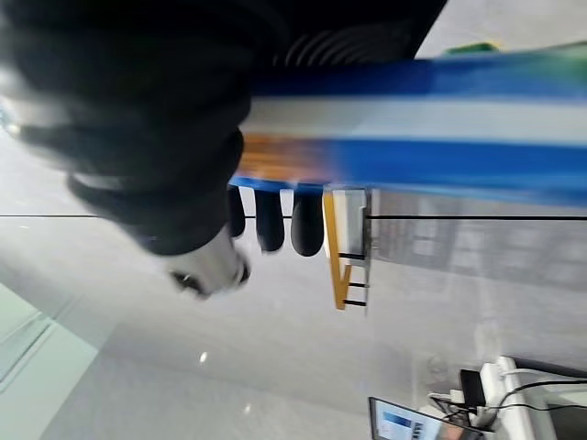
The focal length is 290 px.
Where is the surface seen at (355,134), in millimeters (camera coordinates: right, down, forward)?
(22, -29, 84)

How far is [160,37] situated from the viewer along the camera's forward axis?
4.8cm

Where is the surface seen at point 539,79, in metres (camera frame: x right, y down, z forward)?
(0.058, -0.034, 0.064)

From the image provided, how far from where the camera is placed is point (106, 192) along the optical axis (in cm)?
7.1

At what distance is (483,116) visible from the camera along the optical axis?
72 mm

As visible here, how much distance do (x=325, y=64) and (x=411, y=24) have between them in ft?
0.075

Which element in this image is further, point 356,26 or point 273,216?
point 273,216

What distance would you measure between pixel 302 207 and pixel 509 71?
9.6 cm

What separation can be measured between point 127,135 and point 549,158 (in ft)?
0.324

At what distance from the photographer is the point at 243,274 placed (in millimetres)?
160

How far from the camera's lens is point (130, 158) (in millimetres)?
62

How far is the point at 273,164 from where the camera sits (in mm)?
107

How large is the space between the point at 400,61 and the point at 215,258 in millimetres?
90

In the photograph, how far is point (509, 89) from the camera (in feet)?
0.219

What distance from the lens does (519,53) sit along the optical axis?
0.065m

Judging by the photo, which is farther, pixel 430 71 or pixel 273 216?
pixel 273 216

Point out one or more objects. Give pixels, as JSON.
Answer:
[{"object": "tube", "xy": [431, 110]}]

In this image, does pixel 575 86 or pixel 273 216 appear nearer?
pixel 575 86
